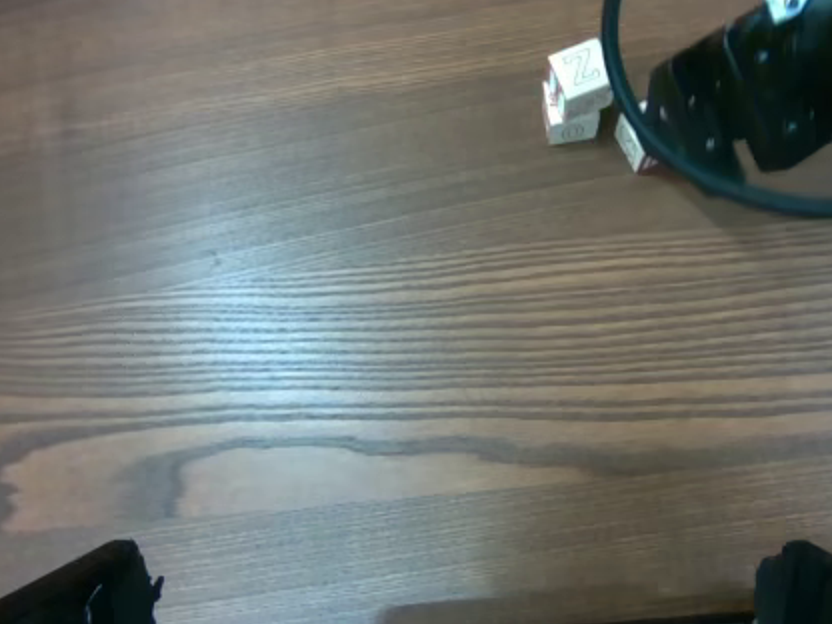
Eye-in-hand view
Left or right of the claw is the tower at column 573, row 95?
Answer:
right
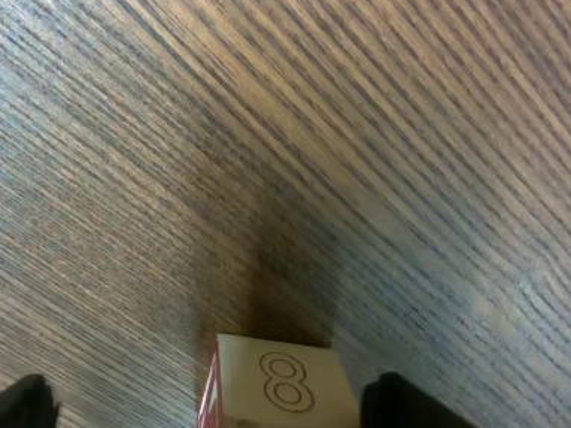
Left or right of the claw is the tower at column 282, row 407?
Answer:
right
